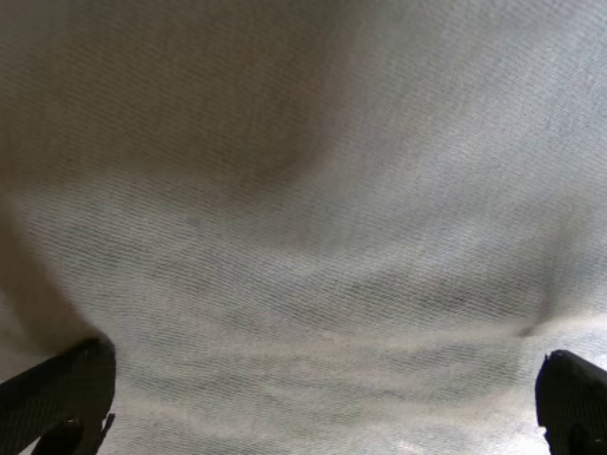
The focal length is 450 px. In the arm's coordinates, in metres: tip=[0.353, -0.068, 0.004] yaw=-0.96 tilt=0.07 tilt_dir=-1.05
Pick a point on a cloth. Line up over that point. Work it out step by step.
Cloth: at (357, 176)
Where the gripper would land: (322, 342)
Gap right in the image ≈ 0.006 m
Gap up in the image ≈ 0.042 m
Image right, in the arm's axes = (cos(yaw), sin(yaw)) = (cos(-0.96), sin(-0.96)) = (0.574, -0.819)
Image up, in the arm's axes = (-sin(yaw), cos(yaw)) = (0.819, 0.574)
Move = gap right × image right + gap up × image up = 0.006 × (0.574, -0.819) + 0.042 × (0.819, 0.574) = (0.038, 0.019) m
New position = tip + move = (0.353, -0.068) + (0.038, 0.019) = (0.391, -0.049) m
Distance to move = √(0.038² + 0.019²) = 0.042 m
Already lined up (within 0.02 m)? 0.042 ≥ 0.02, so no
